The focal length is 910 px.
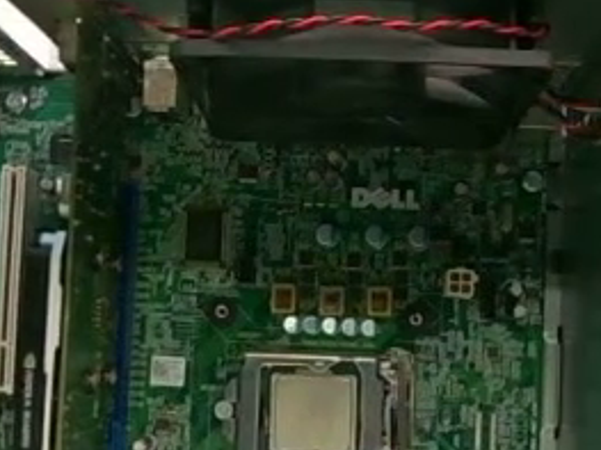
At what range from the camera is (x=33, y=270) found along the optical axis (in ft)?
0.938

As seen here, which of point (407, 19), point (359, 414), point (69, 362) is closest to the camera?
point (407, 19)

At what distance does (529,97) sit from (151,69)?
0.469ft

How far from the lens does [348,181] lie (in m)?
0.355

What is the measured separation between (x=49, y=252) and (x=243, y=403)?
0.098 metres

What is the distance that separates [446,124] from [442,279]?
3.26 inches

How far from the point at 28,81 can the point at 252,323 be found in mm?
130

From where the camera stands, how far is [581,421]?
31.7cm

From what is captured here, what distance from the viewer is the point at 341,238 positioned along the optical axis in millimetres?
352

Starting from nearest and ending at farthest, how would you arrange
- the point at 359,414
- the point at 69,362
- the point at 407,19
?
1. the point at 407,19
2. the point at 69,362
3. the point at 359,414

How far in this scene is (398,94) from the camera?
25.4 centimetres

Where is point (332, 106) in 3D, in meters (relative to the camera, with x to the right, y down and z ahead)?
(0.009, -0.034, 0.264)

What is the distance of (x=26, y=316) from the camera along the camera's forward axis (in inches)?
11.21

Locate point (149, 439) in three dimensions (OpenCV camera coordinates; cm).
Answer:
(-5.7, 8.2, 34.4)

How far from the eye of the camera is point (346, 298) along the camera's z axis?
348mm

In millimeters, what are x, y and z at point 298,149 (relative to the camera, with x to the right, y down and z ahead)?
(-1, -29, 358)

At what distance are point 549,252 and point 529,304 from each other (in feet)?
0.074

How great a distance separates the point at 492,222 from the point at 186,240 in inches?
4.67

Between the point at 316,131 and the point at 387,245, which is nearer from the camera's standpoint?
the point at 316,131

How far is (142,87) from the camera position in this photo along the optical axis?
35.8cm

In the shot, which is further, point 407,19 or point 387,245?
point 387,245

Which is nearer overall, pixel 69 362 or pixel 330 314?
pixel 69 362

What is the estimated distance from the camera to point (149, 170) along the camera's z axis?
0.359 metres
